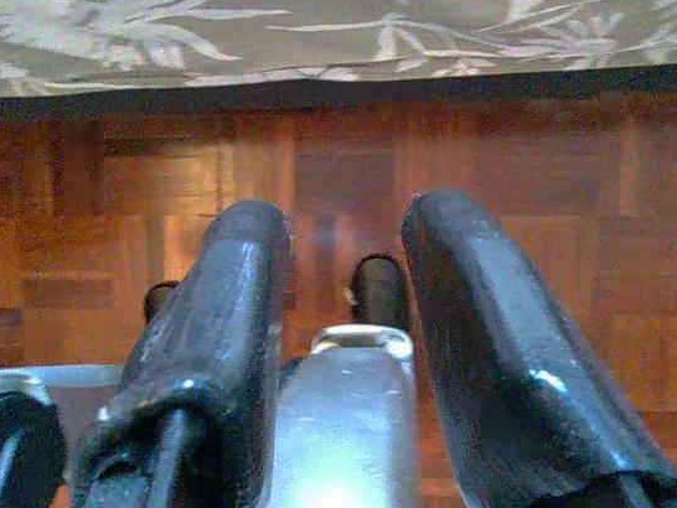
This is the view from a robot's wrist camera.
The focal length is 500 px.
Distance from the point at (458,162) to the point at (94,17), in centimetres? ~47.4 cm
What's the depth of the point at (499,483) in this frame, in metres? ~0.065 m
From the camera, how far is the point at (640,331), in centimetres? ~67.6 cm
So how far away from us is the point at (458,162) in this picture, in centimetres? ~66.4 cm
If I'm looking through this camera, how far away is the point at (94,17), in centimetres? ~31.2 cm
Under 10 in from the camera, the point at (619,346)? nope
